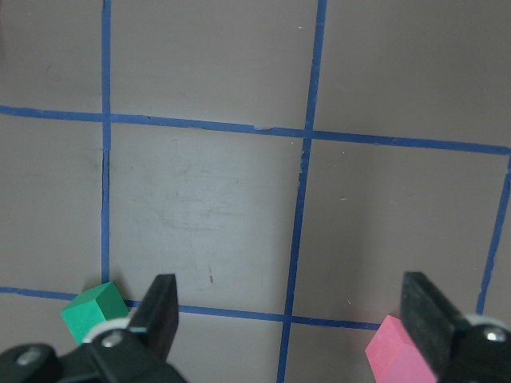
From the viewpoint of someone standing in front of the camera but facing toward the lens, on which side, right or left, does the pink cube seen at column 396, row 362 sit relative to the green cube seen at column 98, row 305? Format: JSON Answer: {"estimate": "left"}
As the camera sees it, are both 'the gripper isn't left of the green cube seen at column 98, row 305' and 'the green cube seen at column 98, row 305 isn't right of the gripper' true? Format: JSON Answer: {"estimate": "yes"}
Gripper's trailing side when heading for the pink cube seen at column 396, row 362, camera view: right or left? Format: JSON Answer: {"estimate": "left"}
